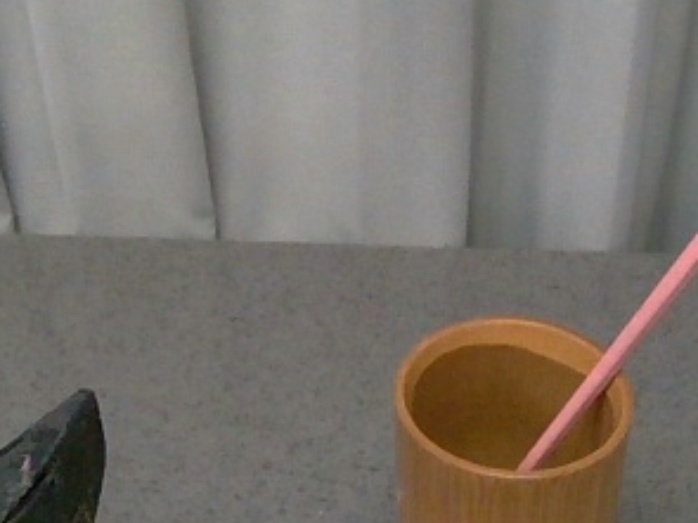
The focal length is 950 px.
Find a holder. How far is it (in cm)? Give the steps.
Pixel: (512, 514)
Edge pixels: (401, 513), (616, 513)
Apparent span = 616 - 401 = 215 px
True span ≈ 7.5 cm
Depth = focal length · true span / apparent span = 950 · 7.5 / 215 = 33.1 cm
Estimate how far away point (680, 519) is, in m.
0.443
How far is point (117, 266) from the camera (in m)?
0.618
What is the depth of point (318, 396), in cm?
51.6
